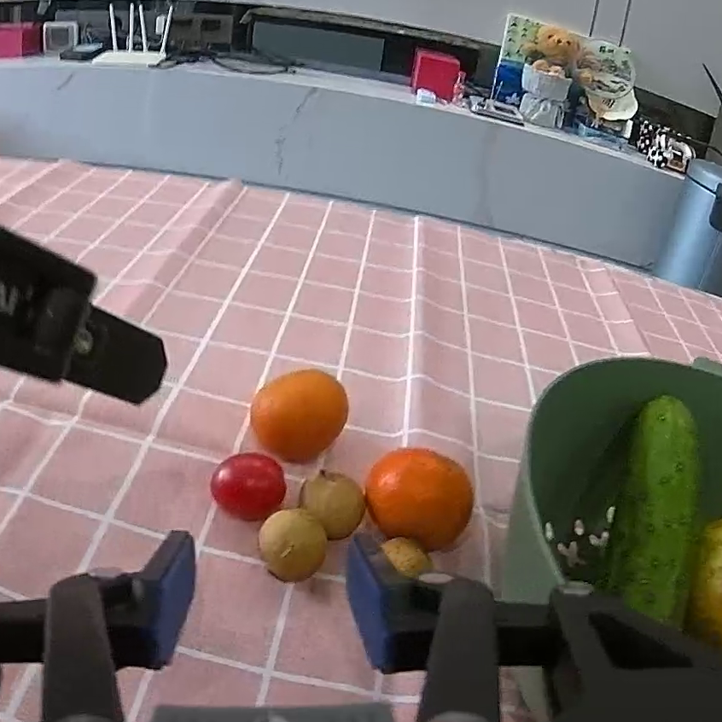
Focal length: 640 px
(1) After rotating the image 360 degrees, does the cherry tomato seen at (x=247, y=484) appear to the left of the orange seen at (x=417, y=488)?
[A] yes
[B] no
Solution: [A]
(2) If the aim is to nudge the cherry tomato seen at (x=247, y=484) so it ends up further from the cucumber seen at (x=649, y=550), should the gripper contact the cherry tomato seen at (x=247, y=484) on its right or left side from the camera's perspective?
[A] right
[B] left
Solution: [A]
